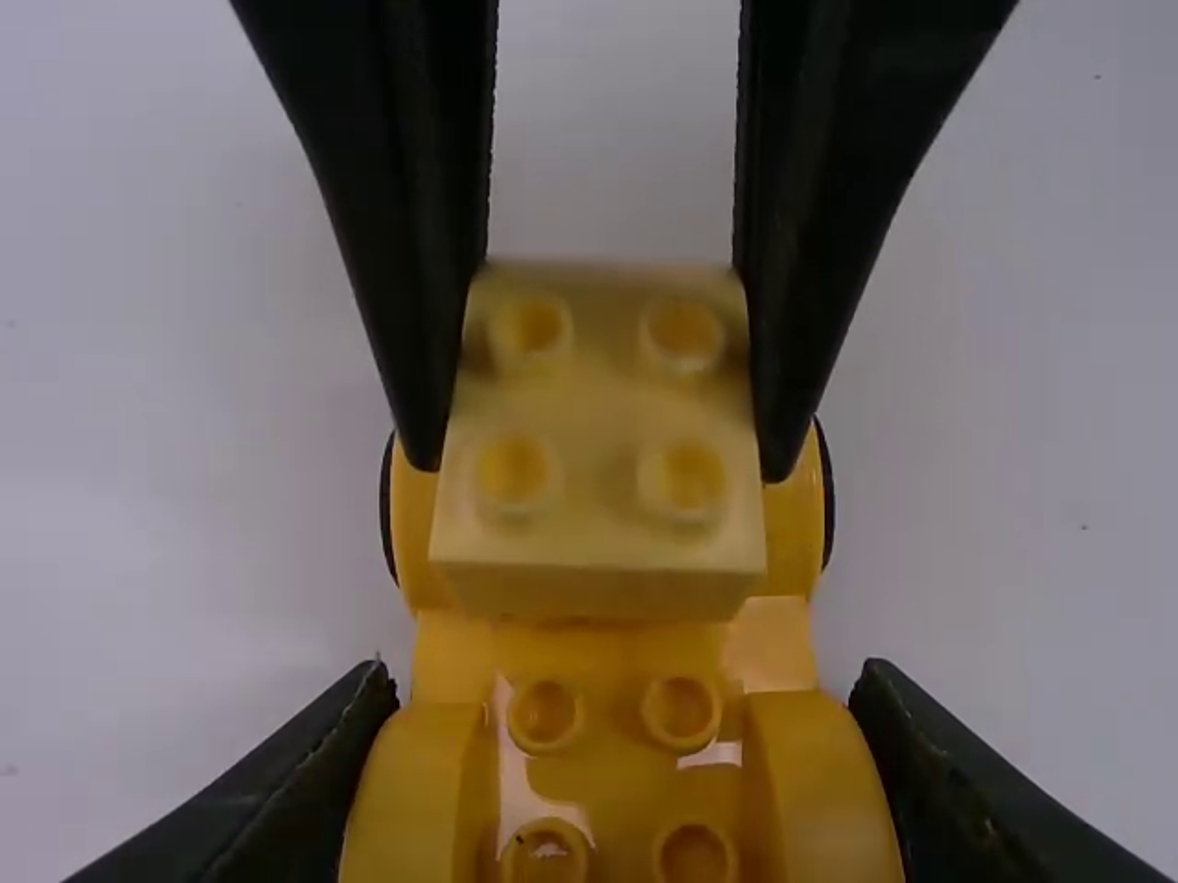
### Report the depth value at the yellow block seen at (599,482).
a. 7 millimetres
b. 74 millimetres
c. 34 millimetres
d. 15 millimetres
b.

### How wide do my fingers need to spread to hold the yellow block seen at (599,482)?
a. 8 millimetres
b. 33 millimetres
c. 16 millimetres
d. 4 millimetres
b.

